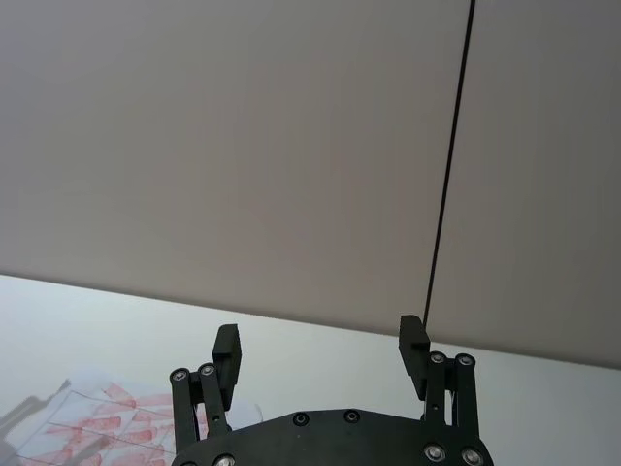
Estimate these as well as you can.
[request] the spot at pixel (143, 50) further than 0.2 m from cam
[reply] Yes
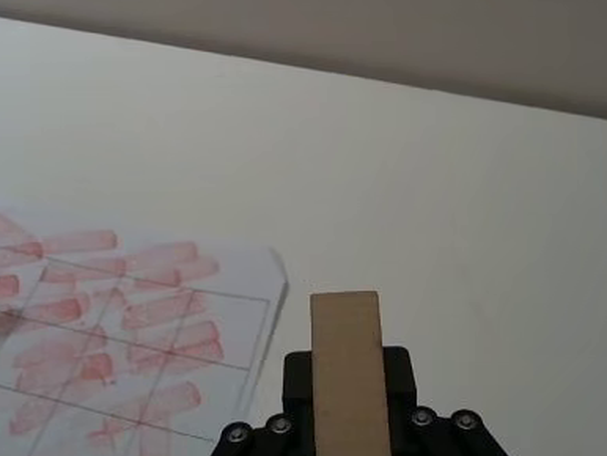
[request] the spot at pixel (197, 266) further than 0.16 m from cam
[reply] Yes
